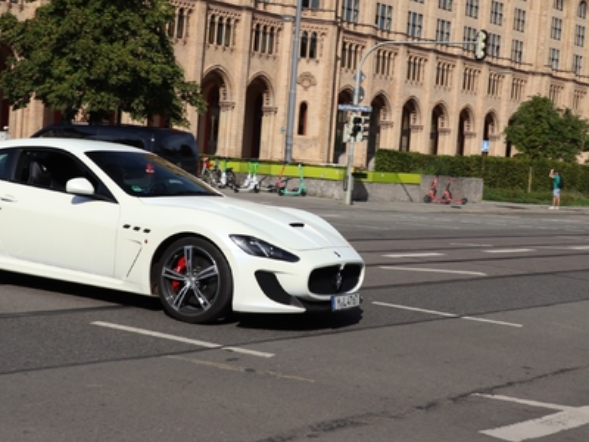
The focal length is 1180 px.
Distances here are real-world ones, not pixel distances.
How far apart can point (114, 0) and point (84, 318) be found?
33518mm

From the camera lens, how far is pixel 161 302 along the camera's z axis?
9.37m

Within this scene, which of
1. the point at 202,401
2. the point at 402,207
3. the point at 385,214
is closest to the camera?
the point at 202,401

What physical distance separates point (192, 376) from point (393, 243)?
43.1 feet

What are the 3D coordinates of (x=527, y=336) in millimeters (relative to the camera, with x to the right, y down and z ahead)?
(1984, 983, 10139)

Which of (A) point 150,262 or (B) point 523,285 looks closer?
(A) point 150,262

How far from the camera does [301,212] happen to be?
32.5 ft

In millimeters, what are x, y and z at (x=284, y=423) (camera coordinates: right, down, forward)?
(-50, 1051, 6126)

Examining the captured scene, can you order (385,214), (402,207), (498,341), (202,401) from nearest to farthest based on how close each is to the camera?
(202,401) → (498,341) → (385,214) → (402,207)

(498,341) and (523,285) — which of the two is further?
(523,285)

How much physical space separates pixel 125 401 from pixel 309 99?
226ft

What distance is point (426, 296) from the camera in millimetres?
12318

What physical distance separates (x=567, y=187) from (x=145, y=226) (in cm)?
5823

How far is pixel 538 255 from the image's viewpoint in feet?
65.3

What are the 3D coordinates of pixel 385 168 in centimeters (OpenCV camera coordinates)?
(432, -250, 5641)

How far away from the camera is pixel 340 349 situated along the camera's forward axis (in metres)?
8.56

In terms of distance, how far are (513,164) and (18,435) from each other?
2217 inches

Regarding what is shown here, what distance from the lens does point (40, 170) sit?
33.1 ft

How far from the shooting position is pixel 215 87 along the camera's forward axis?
73148 millimetres

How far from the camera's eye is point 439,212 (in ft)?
130

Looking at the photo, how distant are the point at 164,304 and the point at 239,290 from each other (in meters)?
0.72

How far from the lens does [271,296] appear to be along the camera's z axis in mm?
8842
